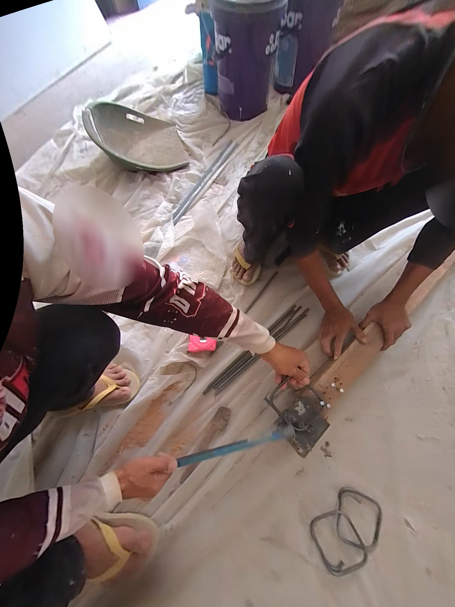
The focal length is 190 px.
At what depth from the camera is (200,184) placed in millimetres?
872

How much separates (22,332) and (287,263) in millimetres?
674

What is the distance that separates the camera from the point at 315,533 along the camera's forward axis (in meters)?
0.44

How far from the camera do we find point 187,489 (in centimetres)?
48.5

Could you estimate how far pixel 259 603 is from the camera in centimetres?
40.7

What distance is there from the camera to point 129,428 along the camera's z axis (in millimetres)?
534

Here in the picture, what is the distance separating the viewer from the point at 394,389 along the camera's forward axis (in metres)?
0.54

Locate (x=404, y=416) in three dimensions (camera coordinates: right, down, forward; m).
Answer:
(0.477, 0.306, 0.521)

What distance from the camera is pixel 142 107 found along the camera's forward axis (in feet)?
3.60

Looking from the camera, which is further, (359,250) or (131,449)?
(359,250)

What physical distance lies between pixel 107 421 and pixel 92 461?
93 mm

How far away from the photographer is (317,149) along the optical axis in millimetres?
361

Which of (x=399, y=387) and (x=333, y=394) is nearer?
(x=333, y=394)

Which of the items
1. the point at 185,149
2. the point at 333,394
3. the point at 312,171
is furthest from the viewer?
the point at 185,149

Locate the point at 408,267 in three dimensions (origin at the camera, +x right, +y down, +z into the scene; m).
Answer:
(0.477, -0.094, 0.510)

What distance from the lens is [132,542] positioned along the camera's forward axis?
1.422 ft

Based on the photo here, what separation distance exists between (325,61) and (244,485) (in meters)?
0.86

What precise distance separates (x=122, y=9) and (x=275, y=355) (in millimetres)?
2733

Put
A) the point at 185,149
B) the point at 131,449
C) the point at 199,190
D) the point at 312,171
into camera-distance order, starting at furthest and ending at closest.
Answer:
the point at 185,149
the point at 199,190
the point at 131,449
the point at 312,171

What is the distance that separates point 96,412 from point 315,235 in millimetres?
832

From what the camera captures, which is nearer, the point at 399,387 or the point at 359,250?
the point at 399,387

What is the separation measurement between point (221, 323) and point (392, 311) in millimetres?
461

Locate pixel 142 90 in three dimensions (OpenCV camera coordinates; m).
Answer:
(-0.505, -1.269, 1.153)
